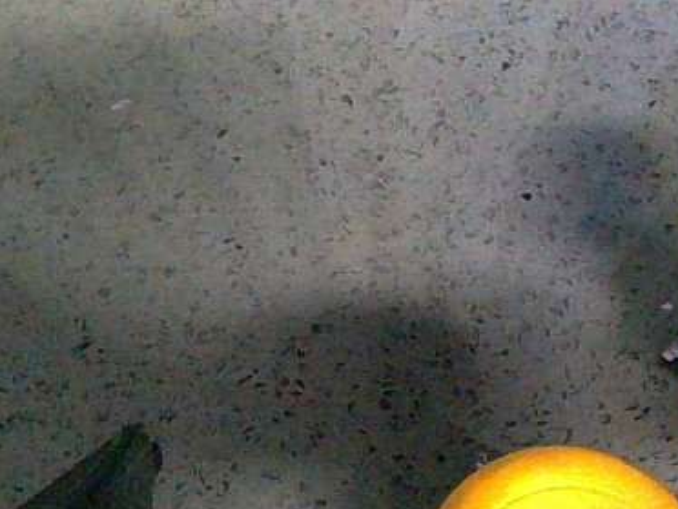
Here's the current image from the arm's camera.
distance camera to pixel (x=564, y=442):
16 centimeters
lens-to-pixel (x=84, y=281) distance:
19 centimeters
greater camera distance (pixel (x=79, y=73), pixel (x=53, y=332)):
Pixel (x=79, y=73)
